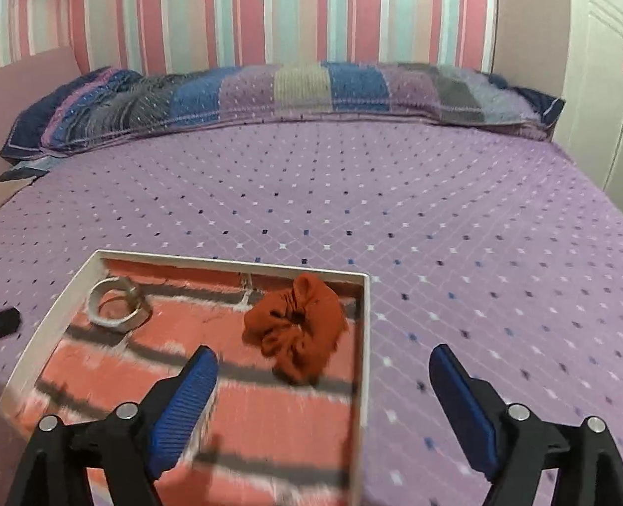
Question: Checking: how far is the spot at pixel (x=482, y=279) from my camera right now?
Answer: roughly 0.317 m

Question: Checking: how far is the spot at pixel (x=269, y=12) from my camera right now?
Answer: roughly 1.113 m

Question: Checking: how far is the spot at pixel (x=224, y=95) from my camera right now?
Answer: roughly 0.808 m

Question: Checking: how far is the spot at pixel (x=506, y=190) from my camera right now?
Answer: roughly 0.494 m

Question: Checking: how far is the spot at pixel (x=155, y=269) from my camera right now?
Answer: roughly 0.325 m

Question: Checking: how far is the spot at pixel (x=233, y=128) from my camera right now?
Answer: roughly 0.796 m

